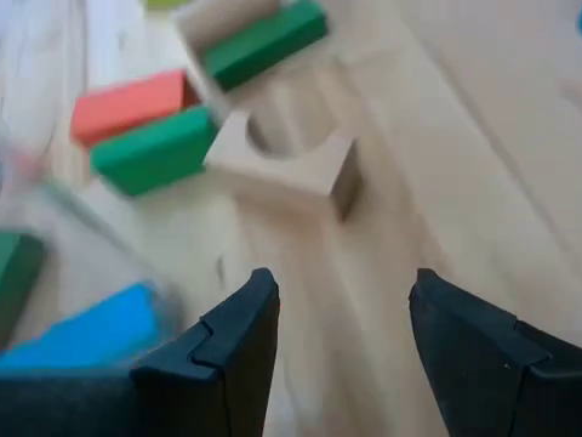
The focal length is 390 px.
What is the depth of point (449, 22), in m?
0.22
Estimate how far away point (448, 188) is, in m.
0.18
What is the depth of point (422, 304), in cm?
9.4
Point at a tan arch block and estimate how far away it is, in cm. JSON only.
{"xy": [285, 164], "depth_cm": 16.3}
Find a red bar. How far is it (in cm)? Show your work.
Position in the image: (130, 105)
Edge pixels: (70, 127), (187, 80)
Size in pixels = sqrt((187 - 70)**2 + (127 - 80)**2) = 126 px
Real size ~ 6.5 cm
Depth = focal length * real size / size in pixels = 390 * 6.5 / 126 = 20.1 cm
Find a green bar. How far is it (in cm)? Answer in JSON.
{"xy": [154, 151], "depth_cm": 18.4}
